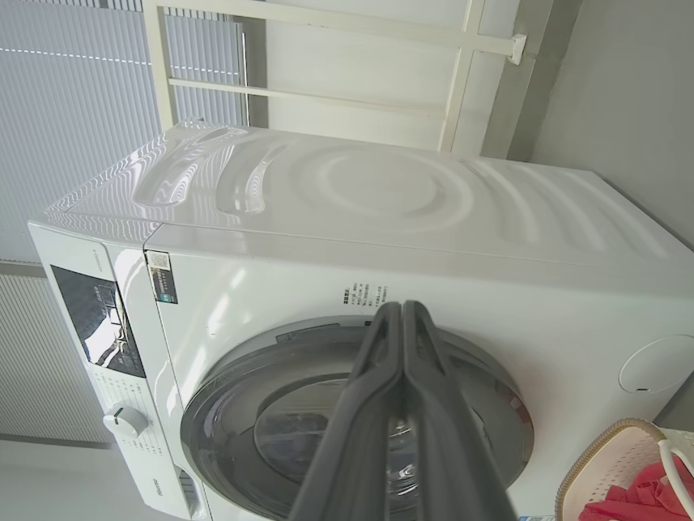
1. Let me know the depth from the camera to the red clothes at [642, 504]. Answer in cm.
Roughly 42.6 cm from the viewpoint.
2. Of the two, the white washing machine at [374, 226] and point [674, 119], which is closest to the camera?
the white washing machine at [374, 226]
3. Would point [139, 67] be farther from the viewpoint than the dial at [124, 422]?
yes
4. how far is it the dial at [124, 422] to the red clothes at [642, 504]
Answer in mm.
Roughly 681 mm in a straight line.
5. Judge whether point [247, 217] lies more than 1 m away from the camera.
no
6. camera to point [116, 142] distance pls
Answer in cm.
Its depth is about 134.6 cm.
